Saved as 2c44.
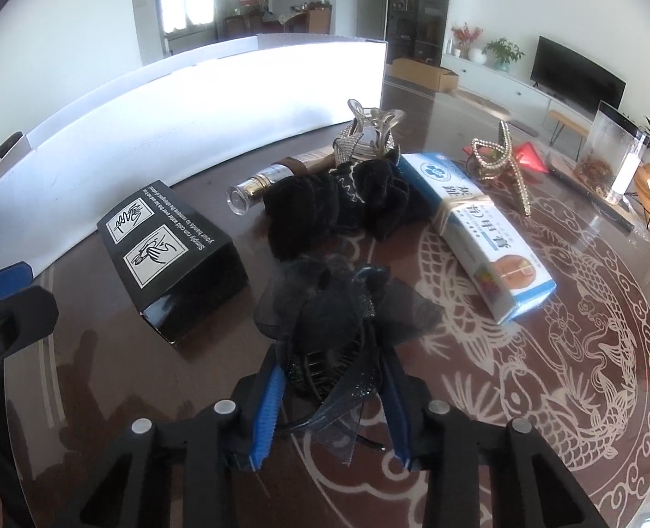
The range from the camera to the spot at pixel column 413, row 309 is 10.8 centimeters.
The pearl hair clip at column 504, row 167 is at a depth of 19.8 centimeters.
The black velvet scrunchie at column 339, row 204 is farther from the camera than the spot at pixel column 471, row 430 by 9.6 centimeters.
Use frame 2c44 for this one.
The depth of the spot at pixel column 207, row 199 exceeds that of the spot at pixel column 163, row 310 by 9.2 centimeters.
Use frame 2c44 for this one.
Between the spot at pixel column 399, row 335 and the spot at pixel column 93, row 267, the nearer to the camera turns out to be the spot at pixel column 399, row 335.
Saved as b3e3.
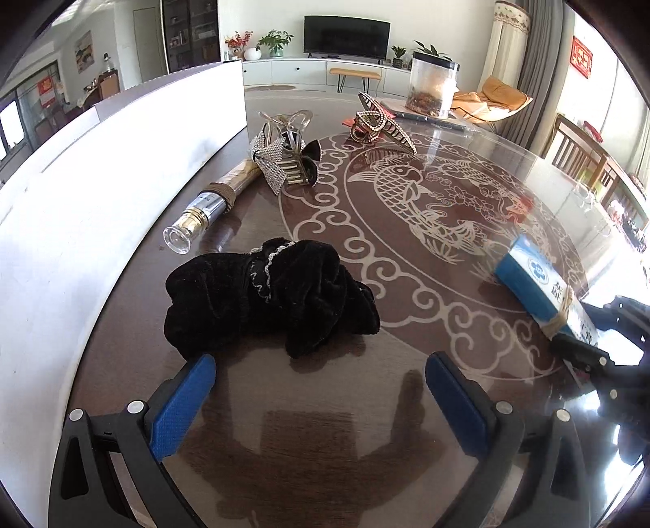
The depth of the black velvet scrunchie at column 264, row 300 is 10.3 centimeters.
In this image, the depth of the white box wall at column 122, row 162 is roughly 11.7 centimeters.
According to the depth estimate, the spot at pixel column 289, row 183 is 18.4 centimeters from the camera.
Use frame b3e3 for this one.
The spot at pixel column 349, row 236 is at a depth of 15.5 centimeters.
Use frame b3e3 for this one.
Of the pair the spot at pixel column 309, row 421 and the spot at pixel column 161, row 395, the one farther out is the spot at pixel column 309, row 421.
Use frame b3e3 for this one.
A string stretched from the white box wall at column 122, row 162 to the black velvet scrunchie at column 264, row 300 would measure 14.3 centimeters.
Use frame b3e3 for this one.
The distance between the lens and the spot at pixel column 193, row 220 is 12.9 centimeters.
